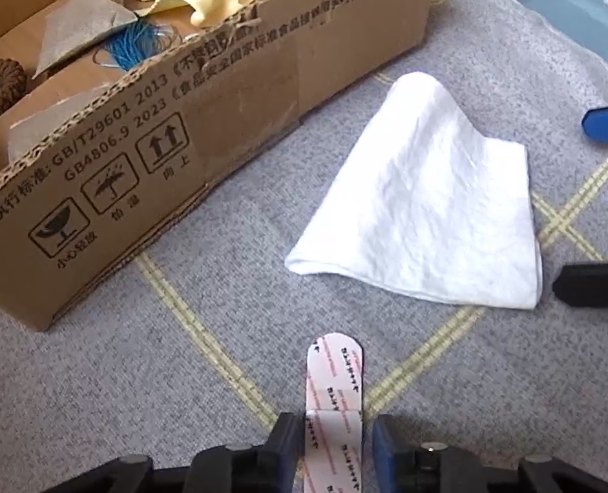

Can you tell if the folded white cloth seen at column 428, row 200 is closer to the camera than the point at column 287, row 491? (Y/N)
N
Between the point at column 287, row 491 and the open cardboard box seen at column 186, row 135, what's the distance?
5.3 in
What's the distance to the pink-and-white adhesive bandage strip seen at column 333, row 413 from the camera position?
6.6 in
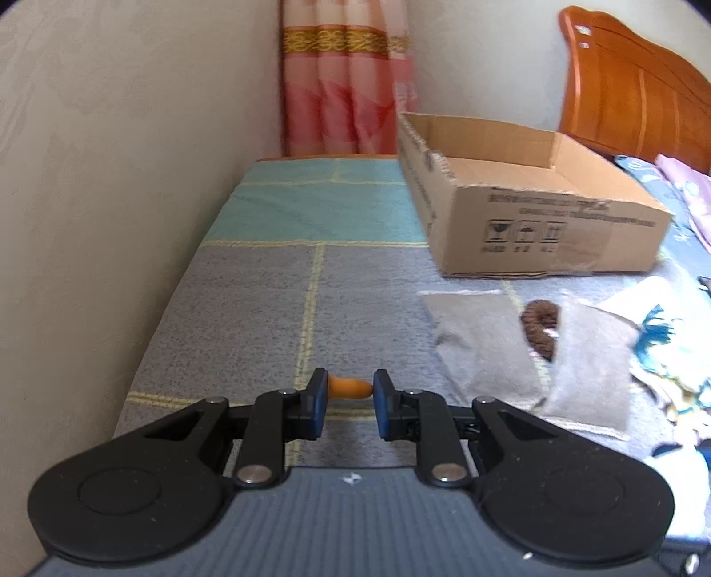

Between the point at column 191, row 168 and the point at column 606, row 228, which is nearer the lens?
The point at column 606, row 228
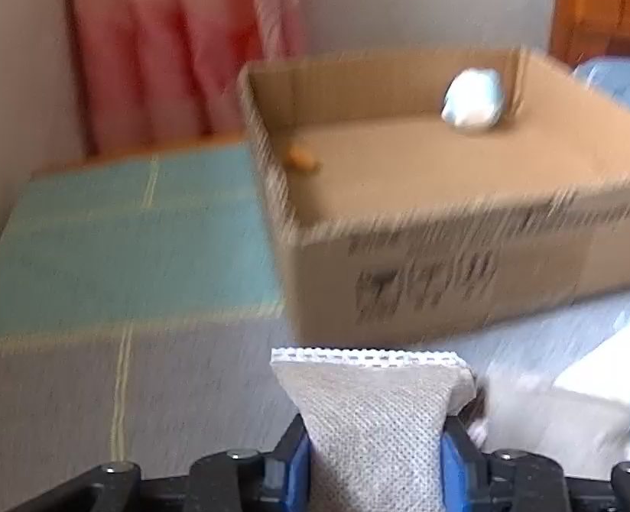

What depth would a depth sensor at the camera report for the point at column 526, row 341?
11.1 in
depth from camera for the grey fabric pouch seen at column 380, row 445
5.2 in
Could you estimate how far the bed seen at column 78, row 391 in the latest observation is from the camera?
10.6 in
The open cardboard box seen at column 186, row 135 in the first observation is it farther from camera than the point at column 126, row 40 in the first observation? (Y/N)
N
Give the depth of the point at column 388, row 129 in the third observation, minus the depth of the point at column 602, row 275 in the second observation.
8.6 in
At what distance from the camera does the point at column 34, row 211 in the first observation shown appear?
5.6 in
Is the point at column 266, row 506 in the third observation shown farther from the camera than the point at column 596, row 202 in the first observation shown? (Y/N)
N
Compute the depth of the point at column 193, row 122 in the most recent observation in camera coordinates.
30.7 in
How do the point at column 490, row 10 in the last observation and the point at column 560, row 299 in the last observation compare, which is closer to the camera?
The point at column 560, row 299 in the last observation
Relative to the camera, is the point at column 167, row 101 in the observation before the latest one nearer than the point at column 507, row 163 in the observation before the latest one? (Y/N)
Y
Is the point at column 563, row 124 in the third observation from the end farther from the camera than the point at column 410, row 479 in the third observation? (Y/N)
Y
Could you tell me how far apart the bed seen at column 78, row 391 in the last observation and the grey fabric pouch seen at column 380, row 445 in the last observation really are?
7.7 in
